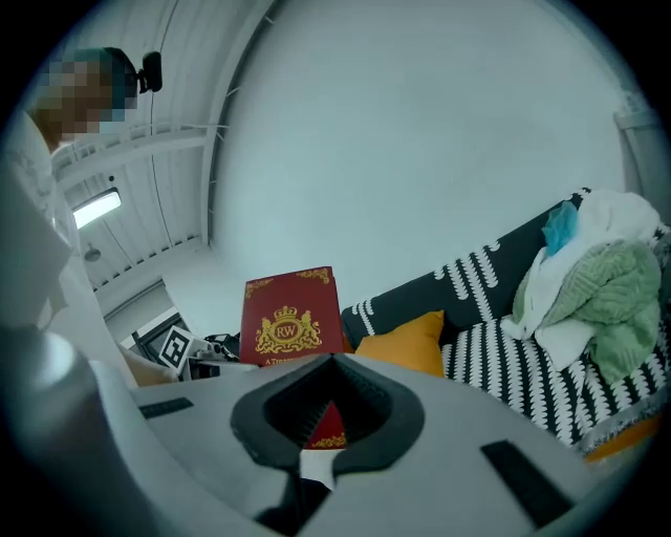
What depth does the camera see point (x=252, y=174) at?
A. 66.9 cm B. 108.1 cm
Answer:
B. 108.1 cm
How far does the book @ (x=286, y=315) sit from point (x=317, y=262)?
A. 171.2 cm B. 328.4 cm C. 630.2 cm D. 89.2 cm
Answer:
D. 89.2 cm
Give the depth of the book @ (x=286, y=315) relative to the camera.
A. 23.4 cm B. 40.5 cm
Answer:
A. 23.4 cm
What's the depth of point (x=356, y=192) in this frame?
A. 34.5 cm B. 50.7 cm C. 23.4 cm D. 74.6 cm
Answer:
D. 74.6 cm
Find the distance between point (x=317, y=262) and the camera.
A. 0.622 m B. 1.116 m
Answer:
B. 1.116 m
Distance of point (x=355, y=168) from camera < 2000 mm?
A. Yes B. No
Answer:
A. Yes
